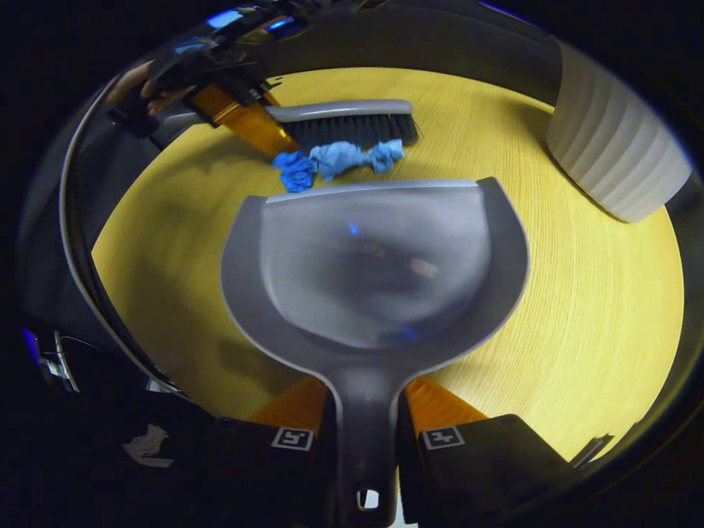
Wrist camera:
camera depth of the dustpan at (371, 264)	6.7 inches
camera depth of the surface at (237, 391)	6.0 inches
camera depth of the surface at (297, 391)	4.2 inches
camera depth of the surface at (486, 241)	6.2 inches
camera depth of the surface at (385, 133)	8.0 inches
